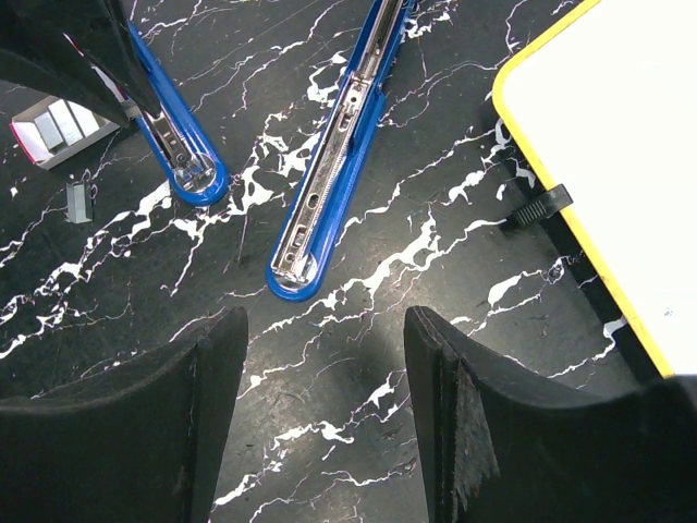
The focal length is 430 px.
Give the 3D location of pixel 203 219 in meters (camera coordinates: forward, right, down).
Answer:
(0.290, -0.099, -0.031)

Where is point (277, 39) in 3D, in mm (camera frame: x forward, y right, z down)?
(307, -52, -163)

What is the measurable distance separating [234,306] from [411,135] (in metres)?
0.164

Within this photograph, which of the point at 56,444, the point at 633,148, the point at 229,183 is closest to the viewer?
the point at 56,444

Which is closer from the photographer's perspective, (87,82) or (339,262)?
(87,82)

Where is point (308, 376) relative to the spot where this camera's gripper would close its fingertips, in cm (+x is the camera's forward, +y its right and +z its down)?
(12.1, -1.7, 5.3)

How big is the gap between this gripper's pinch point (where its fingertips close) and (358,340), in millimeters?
127

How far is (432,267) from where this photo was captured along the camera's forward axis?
0.276 meters

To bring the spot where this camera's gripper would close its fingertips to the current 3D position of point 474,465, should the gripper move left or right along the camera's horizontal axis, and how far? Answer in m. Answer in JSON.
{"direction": "right", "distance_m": 0.032}

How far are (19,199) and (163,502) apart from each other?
1.006ft

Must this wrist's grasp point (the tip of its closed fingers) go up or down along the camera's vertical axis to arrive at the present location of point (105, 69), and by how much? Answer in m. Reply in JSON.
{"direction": "up", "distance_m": 0.106}

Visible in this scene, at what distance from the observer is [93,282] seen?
11.30 inches

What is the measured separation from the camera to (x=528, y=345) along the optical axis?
0.871ft

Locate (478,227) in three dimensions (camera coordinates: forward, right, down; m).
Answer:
(0.279, 0.084, -0.025)

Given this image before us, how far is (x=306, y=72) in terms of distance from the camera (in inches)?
11.88

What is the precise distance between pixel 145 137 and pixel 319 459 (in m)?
0.241

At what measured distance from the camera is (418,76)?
0.297 metres

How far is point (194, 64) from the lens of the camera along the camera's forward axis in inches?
12.11

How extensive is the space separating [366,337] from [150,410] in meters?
0.202

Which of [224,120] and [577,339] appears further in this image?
[224,120]

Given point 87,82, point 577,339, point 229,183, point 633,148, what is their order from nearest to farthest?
point 87,82, point 633,148, point 577,339, point 229,183

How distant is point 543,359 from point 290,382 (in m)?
0.159

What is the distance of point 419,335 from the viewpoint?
5.10 inches

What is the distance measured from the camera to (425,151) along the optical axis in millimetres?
288

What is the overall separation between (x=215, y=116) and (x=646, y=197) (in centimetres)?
27.3

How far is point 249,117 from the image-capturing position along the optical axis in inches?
11.77

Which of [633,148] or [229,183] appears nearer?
[633,148]
